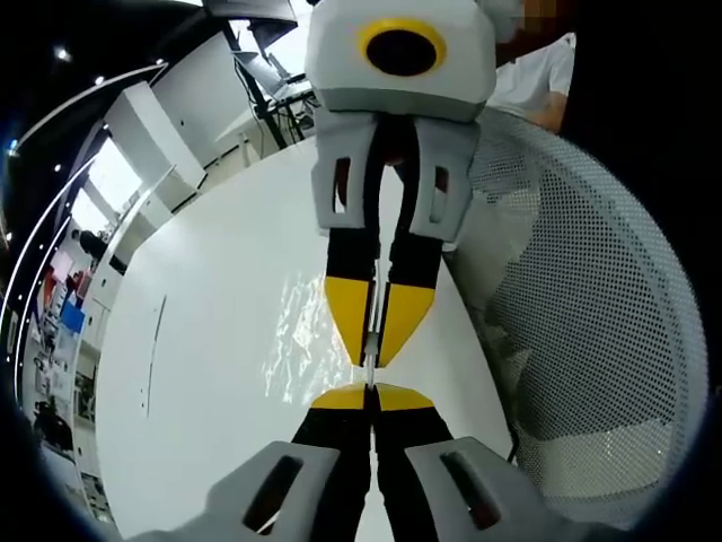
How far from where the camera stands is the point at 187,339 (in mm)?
322

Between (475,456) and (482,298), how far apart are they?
0.721 feet

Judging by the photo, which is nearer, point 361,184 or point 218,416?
point 361,184

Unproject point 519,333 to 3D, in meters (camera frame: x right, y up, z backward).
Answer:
(0.148, -0.061, -0.192)

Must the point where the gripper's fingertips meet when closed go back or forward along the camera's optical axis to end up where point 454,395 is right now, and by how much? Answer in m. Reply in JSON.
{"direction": "forward", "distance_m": 0.066}

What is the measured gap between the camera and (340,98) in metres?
0.080

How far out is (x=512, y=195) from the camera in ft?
0.620

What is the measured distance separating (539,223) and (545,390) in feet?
0.496

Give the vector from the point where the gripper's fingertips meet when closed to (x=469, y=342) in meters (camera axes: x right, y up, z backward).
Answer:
(0.105, -0.021, -0.090)

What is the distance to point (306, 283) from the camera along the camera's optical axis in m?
0.314

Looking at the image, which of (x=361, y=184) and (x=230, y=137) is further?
(x=230, y=137)

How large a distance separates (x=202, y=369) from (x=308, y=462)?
1.125 feet

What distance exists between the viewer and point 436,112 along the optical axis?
0.269ft

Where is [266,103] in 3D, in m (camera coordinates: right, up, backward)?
(-0.364, 0.608, -0.656)

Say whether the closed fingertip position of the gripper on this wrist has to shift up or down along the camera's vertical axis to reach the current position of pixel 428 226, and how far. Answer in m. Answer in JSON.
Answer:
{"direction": "up", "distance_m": 0.070}

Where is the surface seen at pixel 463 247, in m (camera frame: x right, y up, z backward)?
(0.113, 0.027, -0.264)

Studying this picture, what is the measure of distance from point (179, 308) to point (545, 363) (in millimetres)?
585

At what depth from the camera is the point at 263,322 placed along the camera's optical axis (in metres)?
0.297

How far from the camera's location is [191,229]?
1.840 ft

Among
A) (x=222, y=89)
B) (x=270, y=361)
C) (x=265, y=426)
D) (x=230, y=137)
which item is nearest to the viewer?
(x=265, y=426)

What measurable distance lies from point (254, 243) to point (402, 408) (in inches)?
15.98

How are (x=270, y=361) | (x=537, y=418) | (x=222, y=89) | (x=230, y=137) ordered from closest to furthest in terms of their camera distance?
1. (x=537, y=418)
2. (x=270, y=361)
3. (x=230, y=137)
4. (x=222, y=89)

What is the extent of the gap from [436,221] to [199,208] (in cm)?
82.4

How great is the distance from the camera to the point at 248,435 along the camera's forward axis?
0.210 meters

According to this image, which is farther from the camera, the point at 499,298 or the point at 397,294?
the point at 499,298

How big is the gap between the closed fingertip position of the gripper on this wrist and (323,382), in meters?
0.135

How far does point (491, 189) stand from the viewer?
0.212 m
